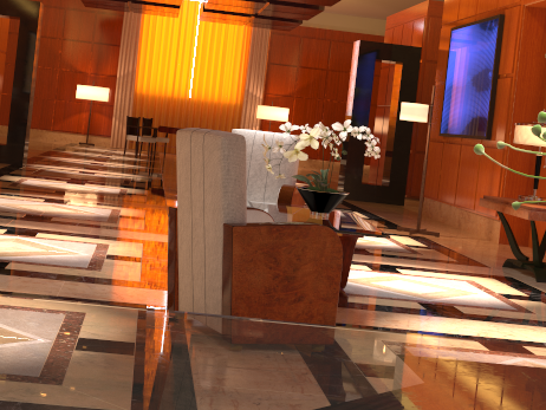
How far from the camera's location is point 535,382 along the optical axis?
1270mm

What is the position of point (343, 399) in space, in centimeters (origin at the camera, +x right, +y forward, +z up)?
(7, 108, -20)

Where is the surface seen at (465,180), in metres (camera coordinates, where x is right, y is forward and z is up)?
(2.35, 12.93, 0.31)

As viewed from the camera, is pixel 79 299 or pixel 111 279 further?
pixel 111 279

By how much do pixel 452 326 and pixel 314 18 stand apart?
22399 mm

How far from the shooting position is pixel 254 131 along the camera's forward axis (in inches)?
319

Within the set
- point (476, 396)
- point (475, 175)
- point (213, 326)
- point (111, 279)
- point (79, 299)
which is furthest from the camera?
point (475, 175)

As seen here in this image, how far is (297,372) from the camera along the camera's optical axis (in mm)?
1173

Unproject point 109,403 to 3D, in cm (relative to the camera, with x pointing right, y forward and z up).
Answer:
(-15, 97, -18)

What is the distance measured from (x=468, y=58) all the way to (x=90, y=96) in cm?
1477

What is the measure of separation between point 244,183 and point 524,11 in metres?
7.76

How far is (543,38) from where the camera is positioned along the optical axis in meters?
11.5

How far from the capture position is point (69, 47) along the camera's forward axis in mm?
26974

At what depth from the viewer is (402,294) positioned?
7.01 m

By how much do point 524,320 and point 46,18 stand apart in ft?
73.3

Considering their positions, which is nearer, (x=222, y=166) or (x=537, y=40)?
(x=222, y=166)

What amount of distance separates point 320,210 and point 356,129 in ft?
1.93

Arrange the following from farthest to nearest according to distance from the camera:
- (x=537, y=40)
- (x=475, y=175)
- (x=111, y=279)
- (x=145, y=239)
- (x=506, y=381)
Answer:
(x=475, y=175), (x=537, y=40), (x=145, y=239), (x=111, y=279), (x=506, y=381)

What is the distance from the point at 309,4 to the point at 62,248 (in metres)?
13.0

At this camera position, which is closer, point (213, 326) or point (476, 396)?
point (476, 396)

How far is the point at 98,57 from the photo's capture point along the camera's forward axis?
2708 cm

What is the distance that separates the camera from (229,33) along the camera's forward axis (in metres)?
27.3

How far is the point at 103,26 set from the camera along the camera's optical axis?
2703cm
